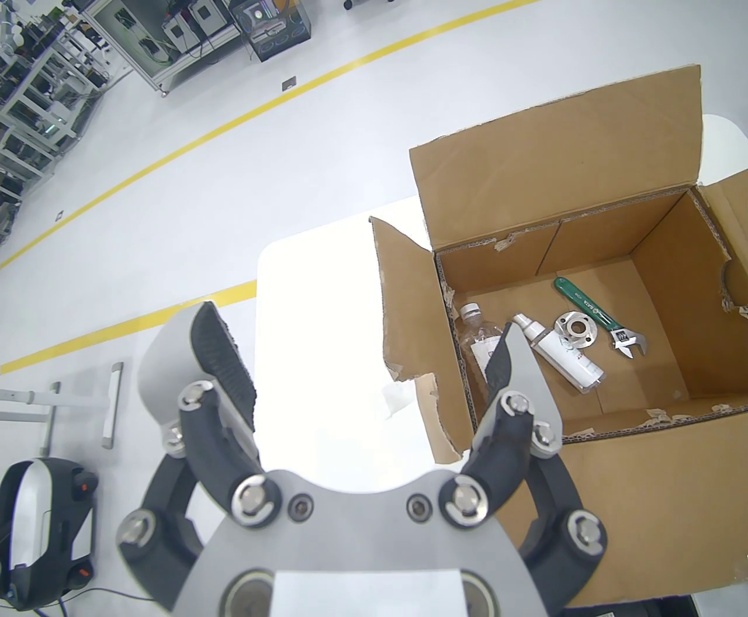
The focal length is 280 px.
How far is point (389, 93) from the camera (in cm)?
160.6
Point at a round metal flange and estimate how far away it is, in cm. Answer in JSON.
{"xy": [575, 326], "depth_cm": 41.2}
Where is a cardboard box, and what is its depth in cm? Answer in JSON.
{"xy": [582, 187], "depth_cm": 30.0}
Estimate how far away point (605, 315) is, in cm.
39.8
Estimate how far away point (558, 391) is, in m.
0.395
